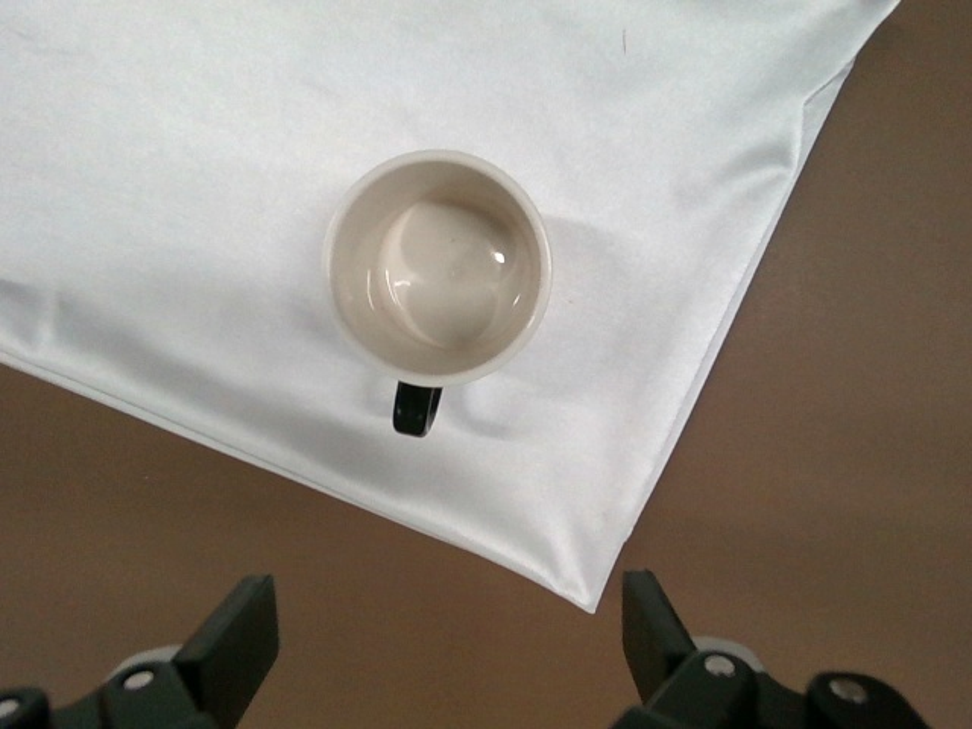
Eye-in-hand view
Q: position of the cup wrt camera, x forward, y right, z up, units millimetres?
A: (320, -29, 64)
